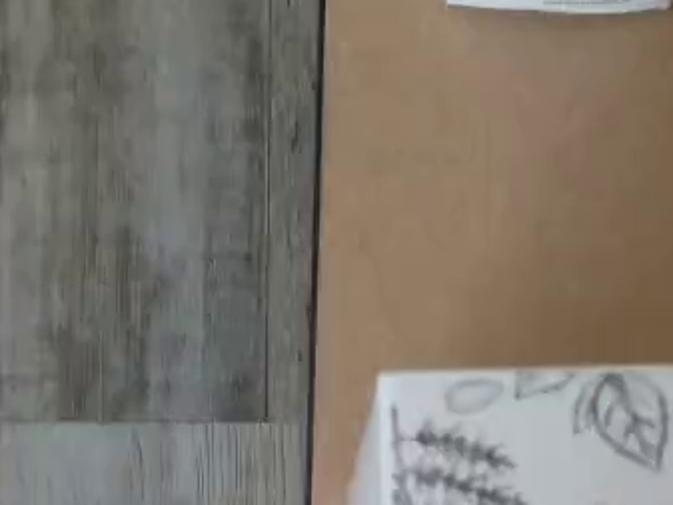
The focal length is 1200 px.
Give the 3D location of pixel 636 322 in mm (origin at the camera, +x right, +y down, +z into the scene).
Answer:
(75, 17, 299)

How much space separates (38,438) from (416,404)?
0.895 ft

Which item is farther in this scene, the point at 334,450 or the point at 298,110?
the point at 298,110

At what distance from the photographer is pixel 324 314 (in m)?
0.304

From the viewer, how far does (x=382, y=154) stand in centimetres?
31.2

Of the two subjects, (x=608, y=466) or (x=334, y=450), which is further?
(x=334, y=450)

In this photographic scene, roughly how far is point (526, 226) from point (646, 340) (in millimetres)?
41

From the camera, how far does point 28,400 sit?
370 millimetres

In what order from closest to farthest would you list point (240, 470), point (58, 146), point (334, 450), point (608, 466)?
point (608, 466)
point (334, 450)
point (240, 470)
point (58, 146)

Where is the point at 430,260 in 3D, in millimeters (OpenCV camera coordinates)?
(24, 2, 304)

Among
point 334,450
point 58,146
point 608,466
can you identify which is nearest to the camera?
point 608,466

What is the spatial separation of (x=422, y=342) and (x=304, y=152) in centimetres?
11.1

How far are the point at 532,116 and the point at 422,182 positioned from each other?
1.30 inches

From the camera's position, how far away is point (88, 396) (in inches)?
14.60

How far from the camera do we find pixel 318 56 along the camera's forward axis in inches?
14.27

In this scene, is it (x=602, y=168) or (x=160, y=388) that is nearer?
(x=602, y=168)

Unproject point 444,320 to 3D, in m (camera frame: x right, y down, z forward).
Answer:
(0.027, 0.017, 0.301)

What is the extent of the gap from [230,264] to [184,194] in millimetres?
27

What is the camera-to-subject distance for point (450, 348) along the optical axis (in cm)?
29.9

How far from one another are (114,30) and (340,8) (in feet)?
0.355

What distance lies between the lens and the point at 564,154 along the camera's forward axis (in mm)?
309

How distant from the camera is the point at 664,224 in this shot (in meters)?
0.304

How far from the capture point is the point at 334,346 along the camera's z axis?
0.301 m
